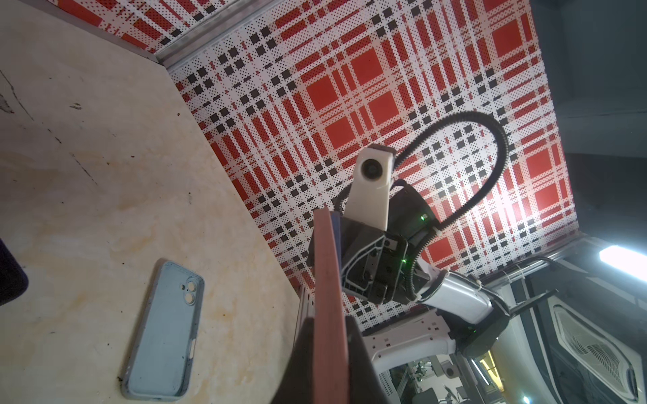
The depth at point (378,94) is 25.4 inches.
The depth at point (368,256) is 8.6 inches.
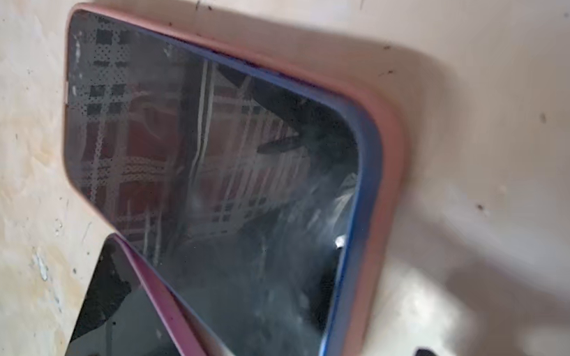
The depth at point (44,286) is 10.2 inches.
The depth at point (38,334) is 10.9 inches.
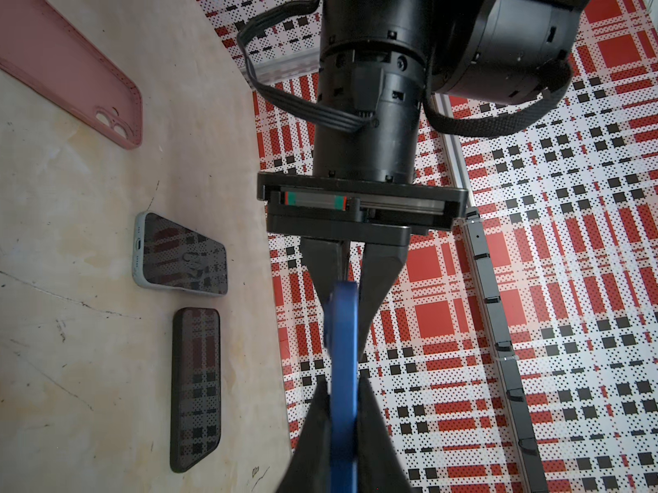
The depth at point (437,58) is 5.7 inches.
The depth at point (645,149) is 22.0 inches.
